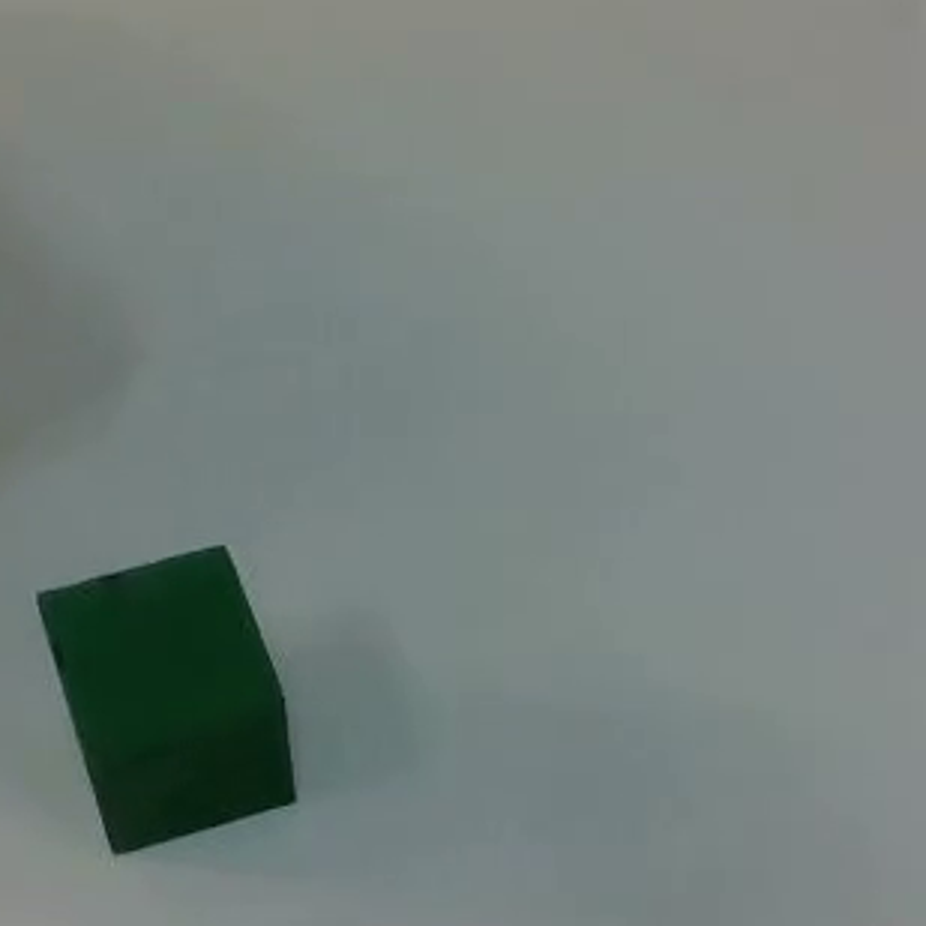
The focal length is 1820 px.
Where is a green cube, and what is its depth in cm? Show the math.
Pixel: (169, 681)
Opposite edges: (137, 569), (211, 825)
Span in the image = √((211 − 137)² + (825 − 569)²) = 266 px
True span ≈ 6.6 cm
Distance = focal length × true span ÷ span in the image = 1820 × 6.6 ÷ 266 = 45.2 cm
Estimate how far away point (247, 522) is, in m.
0.52
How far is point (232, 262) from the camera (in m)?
0.58
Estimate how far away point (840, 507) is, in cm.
51.4
